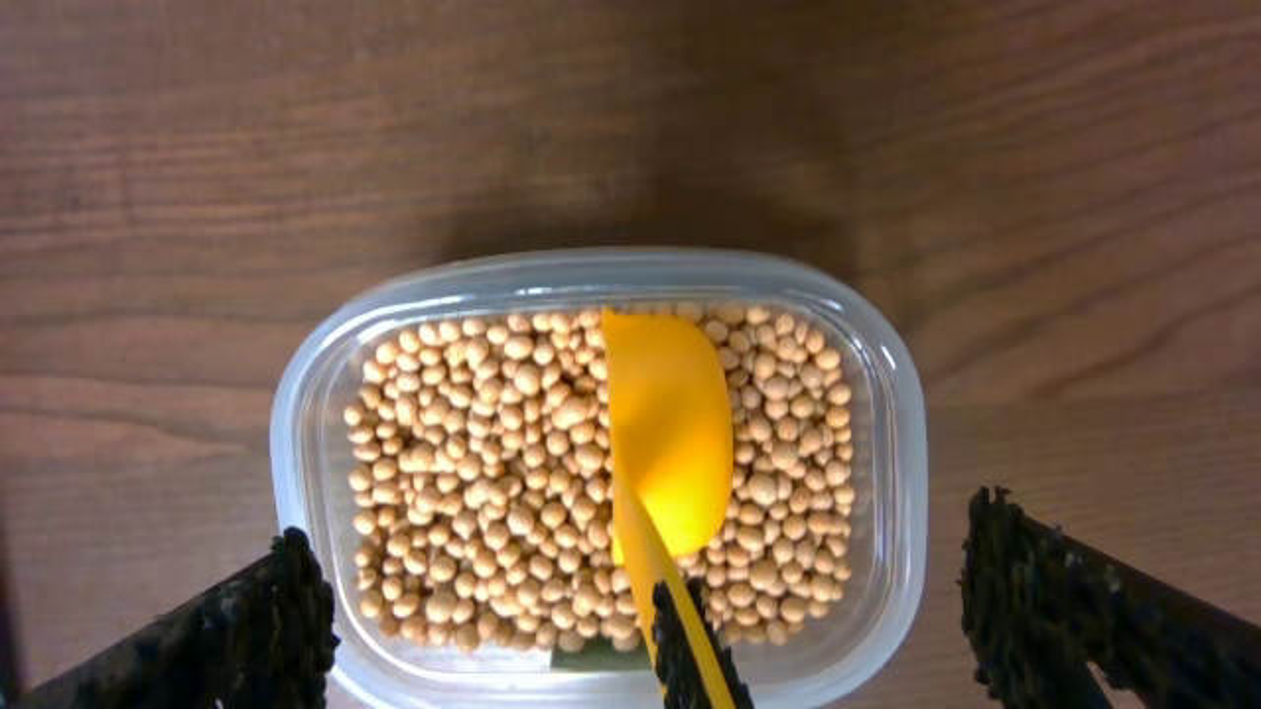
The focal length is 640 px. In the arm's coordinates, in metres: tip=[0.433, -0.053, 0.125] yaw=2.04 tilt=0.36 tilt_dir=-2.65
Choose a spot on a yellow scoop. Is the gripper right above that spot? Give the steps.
Yellow scoop: at (666, 383)
Going straight down, the gripper lands at: (626, 495)
Gap right in the image ≈ 0.010 m
Gap up in the image ≈ 0.023 m
Image right, in the arm's axes = (cos(yaw), sin(yaw)) = (cos(2.04), sin(2.04)) = (-0.452, 0.892)
Image up, in the arm's axes = (-sin(yaw), cos(yaw)) = (-0.892, -0.452)
Move = gap right × image right + gap up × image up = 0.010 × (-0.452, 0.892) + 0.023 × (-0.892, -0.452) = (-0.025, -0.001) m
Goal = tip + move = (0.433, -0.053) + (-0.025, -0.001) = (0.408, -0.054) m
Distance to move = √((-0.025)² + (-0.001)²) = 0.025 m
Lined up (within 0.02 m)? 0.025 ≥ 0.02, so no
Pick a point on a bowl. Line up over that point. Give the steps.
Bowl: at (397, 672)
Going straight down, the gripper lands at: (626, 495)
Gap right in the image ≈ -0.061 m
Gap up in the image ≈ -0.058 m
Image right, in the arm's axes = (cos(yaw), sin(yaw)) = (cos(2.04), sin(2.04)) = (-0.452, 0.892)
Image up, in the arm's axes = (-sin(yaw), cos(yaw)) = (-0.892, -0.452)
Move = gap right × image right + gap up × image up = -0.061 × (-0.452, 0.892) + (-0.058) × (-0.892, -0.452) = (0.079, -0.028) m
Goal = tip + move = (0.433, -0.053) + (0.079, -0.028) = (0.512, -0.081) m
Distance to move = √(0.079² + (-0.028)²) = 0.084 m
Lined up already (within 0.02 m)? 0.084 ≥ 0.02, so no
